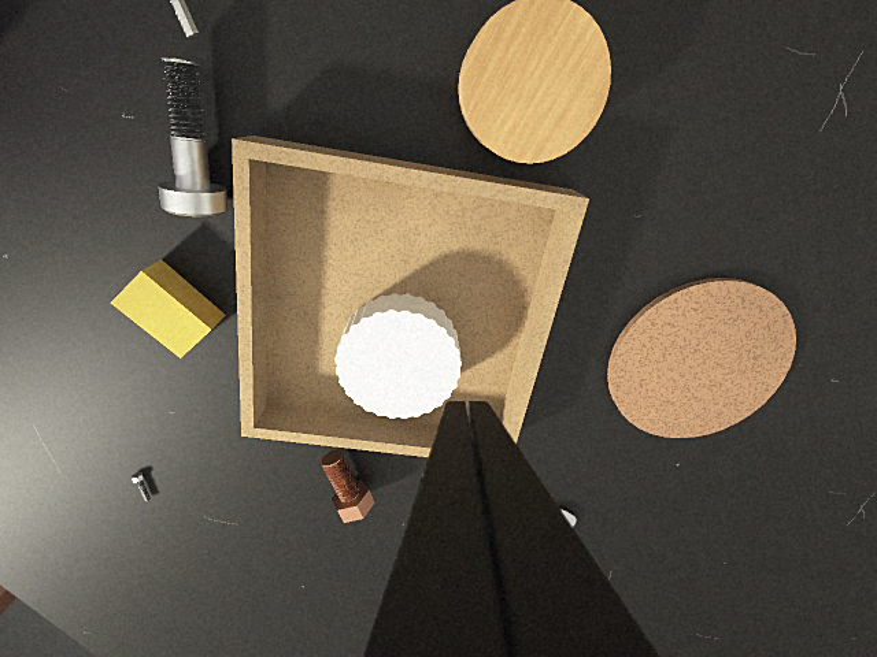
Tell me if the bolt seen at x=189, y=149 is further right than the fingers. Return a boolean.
False
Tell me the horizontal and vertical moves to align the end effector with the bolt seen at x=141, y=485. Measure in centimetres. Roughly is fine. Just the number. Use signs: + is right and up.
-17, -11
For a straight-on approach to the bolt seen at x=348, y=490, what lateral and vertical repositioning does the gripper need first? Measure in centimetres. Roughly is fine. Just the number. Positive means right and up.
-5, -11
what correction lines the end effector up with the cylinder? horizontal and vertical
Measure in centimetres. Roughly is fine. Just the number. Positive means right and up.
+3, +8
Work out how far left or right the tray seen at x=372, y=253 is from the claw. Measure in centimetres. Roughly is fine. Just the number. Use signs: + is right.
-3
